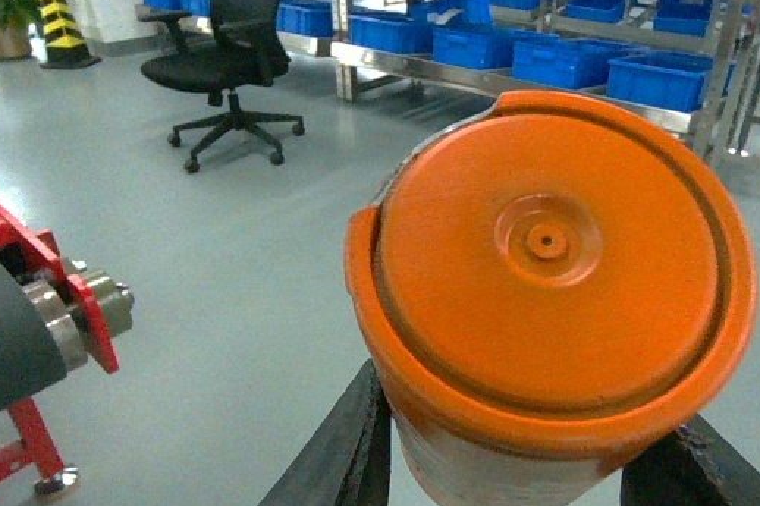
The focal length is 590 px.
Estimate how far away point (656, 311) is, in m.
0.063
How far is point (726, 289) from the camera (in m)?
0.065
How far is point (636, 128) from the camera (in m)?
0.070
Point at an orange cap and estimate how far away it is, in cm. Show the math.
Position in the image: (552, 301)
Opposite edges: (434, 136), (647, 447)
Span in pixels = √((647 − 434)² + (447 − 136)²) = 377 px
Actual span ≈ 4.1 cm
Depth = focal length × actual span / span in pixels = 590 × 4.1 / 377 = 6.4 cm
